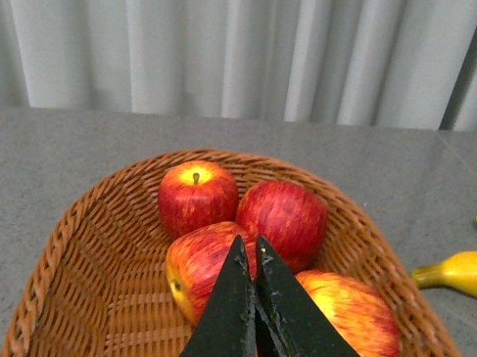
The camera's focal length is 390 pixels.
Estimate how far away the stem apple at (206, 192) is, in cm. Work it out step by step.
Real size ≈ 6.4 cm
Endpoints: (159, 207), (236, 183)
Size in the image = √((236 − 159)² + (207 − 183)²) = 81 px
Depth = focal length × real size ÷ size in the image = 390 × 6.4 ÷ 81 = 30.8 cm
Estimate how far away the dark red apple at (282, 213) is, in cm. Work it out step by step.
Real size ≈ 6.6 cm
Endpoints: (252, 187), (321, 246)
Size in the image = √((321 − 252)² + (246 − 187)²) = 91 px
Depth = focal length × real size ÷ size in the image = 390 × 6.6 ÷ 91 = 28.3 cm
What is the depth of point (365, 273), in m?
0.275
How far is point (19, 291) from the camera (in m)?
0.309
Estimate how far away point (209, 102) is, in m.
0.622
